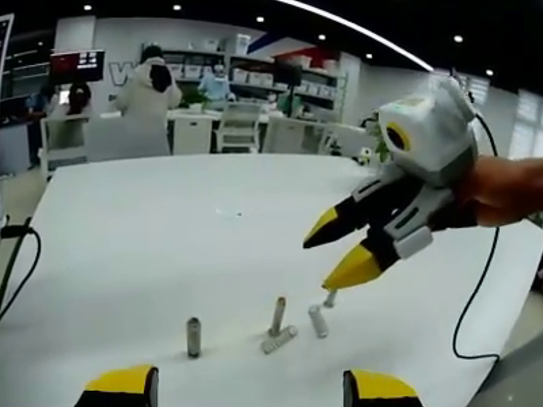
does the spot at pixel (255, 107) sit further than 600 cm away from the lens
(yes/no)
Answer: No.
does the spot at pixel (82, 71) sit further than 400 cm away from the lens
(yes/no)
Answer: No.
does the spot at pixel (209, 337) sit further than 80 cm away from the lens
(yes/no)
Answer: No.
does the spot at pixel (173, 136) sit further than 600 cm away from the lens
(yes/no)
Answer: No.
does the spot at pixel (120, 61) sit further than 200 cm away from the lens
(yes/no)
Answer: Yes.
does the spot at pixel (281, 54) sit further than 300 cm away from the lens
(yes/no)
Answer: Yes.
